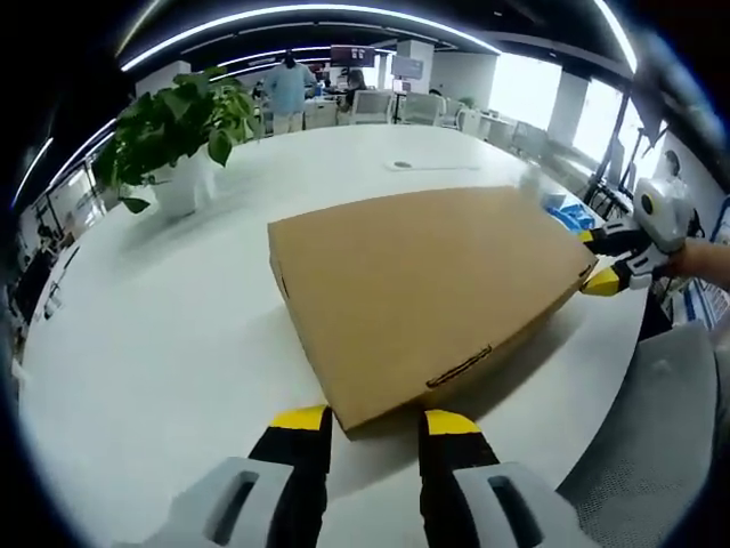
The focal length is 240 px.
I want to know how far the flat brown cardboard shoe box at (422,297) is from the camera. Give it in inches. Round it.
5

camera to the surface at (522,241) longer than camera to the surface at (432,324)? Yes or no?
Yes

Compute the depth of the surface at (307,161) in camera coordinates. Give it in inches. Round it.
20

